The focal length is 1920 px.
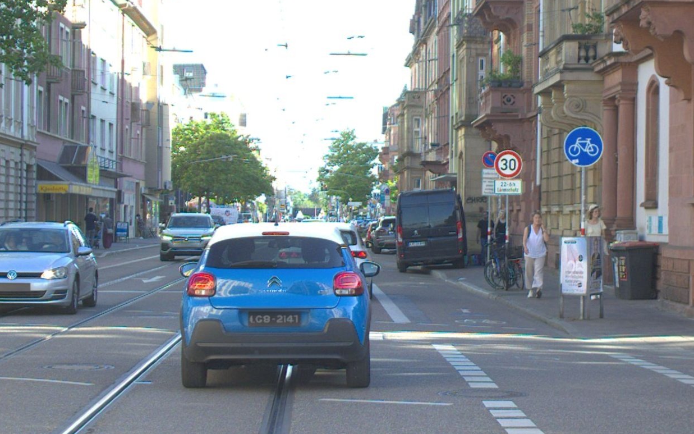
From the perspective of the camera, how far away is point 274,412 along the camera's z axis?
49.7 feet

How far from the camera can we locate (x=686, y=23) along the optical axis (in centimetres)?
2814

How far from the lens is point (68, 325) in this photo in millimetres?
26376

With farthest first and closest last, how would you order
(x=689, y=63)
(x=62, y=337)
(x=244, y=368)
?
(x=689, y=63) > (x=62, y=337) > (x=244, y=368)

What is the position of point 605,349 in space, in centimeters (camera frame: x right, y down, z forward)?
(317, 162, 2359)

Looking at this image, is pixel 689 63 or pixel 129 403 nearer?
pixel 129 403

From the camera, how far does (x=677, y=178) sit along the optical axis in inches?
1423

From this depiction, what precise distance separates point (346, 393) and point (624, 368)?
14.8 feet

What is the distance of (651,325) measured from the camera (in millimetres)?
27609

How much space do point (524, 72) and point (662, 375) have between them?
4043cm

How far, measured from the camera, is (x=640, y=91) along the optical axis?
38.8 metres

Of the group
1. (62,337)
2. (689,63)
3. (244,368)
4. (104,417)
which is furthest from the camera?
(689,63)

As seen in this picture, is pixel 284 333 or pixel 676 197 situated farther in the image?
pixel 676 197

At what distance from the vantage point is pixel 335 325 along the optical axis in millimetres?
16289

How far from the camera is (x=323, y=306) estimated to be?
16359 mm

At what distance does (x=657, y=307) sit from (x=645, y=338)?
21.2 feet

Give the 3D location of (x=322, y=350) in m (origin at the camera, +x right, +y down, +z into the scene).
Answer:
(-0.20, 1.12, 16.26)

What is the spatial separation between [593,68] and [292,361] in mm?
26475

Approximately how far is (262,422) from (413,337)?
35.6ft

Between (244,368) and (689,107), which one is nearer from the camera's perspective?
(244,368)

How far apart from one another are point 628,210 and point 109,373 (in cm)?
2404

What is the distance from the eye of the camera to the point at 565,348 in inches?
926

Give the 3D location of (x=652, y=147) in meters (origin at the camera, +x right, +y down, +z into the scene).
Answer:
(6.15, -1.38, 38.75)
